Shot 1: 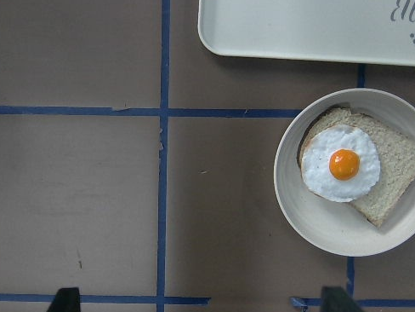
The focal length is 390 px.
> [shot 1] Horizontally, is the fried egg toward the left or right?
right
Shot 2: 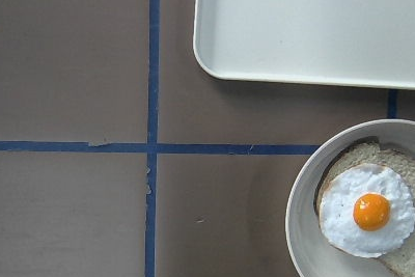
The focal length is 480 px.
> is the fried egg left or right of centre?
right
